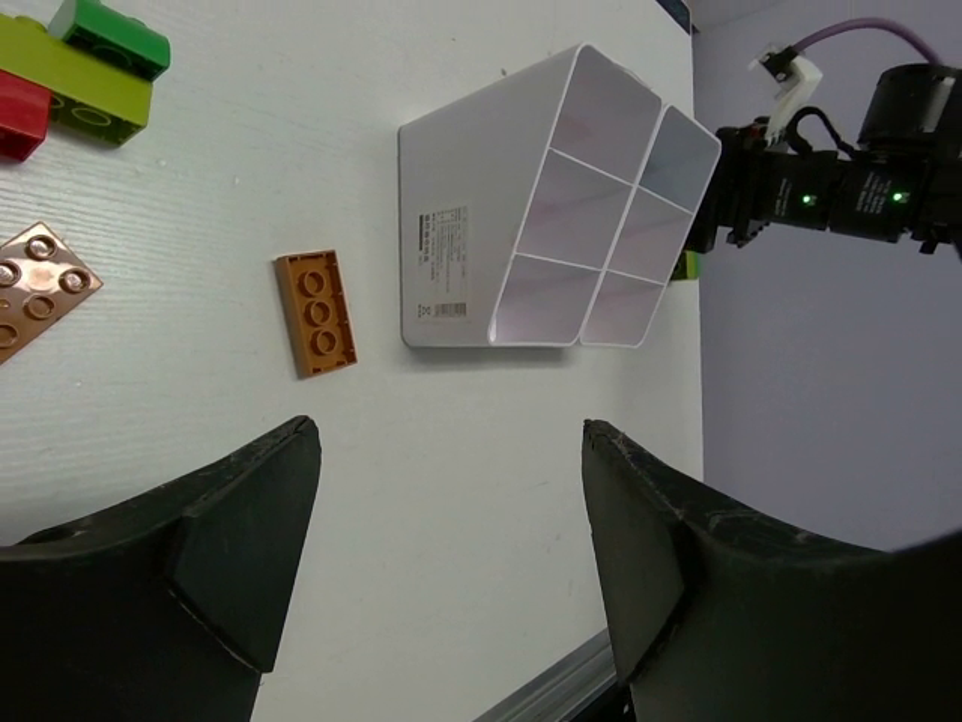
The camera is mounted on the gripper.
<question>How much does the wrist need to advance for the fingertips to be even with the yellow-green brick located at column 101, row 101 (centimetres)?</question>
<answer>about 13.5cm</answer>
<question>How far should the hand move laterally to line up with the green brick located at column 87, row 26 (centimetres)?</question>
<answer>left by 12.9cm</answer>
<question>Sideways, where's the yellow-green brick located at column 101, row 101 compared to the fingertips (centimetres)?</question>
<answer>left by 13.5cm</answer>
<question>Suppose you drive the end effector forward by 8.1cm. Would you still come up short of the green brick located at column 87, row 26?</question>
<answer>yep</answer>
